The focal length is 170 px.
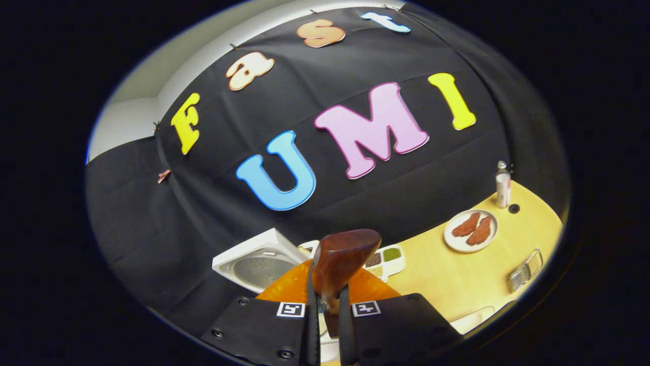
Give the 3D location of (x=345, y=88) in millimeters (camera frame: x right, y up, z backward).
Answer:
(70, 408, -487)

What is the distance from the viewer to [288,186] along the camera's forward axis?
2.045 feet

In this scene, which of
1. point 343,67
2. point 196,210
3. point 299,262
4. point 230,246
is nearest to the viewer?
point 299,262

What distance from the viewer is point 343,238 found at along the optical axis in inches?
3.09

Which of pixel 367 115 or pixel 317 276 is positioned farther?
pixel 367 115

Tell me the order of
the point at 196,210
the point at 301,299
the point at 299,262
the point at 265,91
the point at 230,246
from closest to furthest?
the point at 301,299 < the point at 299,262 < the point at 265,91 < the point at 196,210 < the point at 230,246

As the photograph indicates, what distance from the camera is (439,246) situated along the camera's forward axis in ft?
1.43

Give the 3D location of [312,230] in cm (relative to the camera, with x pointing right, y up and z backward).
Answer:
(-5.7, -20.8, -67.4)

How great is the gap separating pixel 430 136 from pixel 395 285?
621 millimetres

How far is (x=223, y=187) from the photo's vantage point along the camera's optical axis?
1.952 ft

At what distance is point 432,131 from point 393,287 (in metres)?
0.65

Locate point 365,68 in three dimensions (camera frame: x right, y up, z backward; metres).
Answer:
(0.151, 0.512, -0.450)

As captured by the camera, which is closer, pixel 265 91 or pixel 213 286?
pixel 265 91

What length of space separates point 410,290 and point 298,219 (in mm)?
523

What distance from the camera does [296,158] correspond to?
592mm

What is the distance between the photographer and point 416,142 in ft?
1.73

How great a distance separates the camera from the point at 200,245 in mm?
593

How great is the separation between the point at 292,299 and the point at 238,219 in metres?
0.66

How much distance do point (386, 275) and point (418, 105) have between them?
0.71 meters

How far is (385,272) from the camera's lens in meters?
0.47

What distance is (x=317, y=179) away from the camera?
2.001 ft

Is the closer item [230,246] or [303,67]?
[303,67]

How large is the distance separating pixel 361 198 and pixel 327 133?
30.3cm
